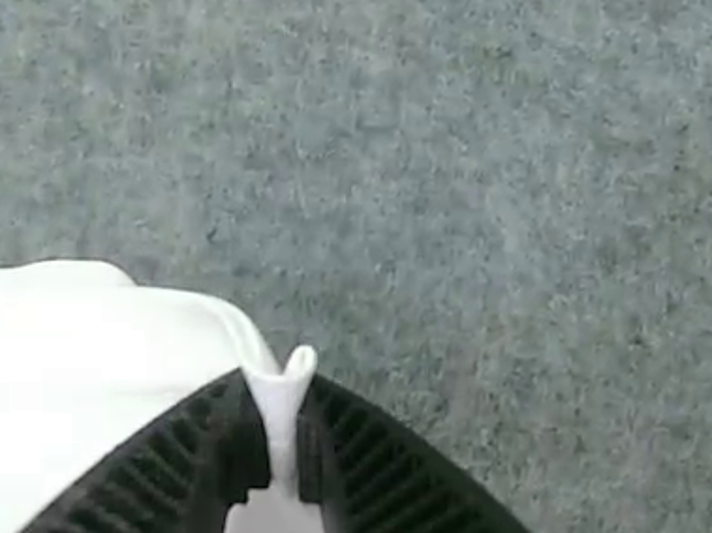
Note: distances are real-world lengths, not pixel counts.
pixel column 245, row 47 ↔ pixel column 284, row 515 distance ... 98 millimeters
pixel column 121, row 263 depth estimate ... 166 millimeters
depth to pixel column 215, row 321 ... 157 millimeters
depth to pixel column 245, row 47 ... 183 millimeters
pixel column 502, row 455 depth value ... 169 millimeters
